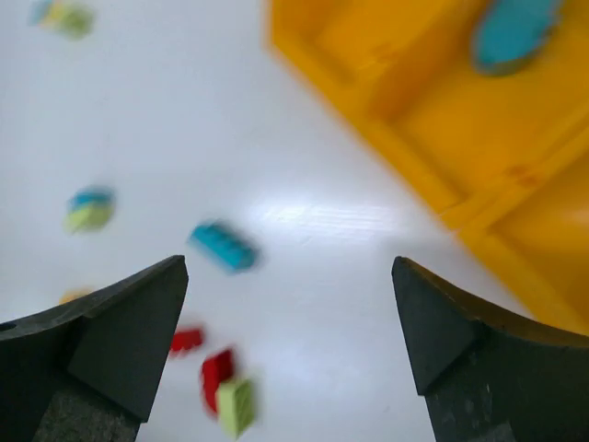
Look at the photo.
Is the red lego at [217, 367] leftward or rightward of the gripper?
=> Left
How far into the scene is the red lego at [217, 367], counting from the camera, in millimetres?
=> Approx. 363 millimetres
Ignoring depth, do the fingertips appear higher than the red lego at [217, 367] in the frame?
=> Yes
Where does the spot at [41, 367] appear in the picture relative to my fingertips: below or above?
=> Below
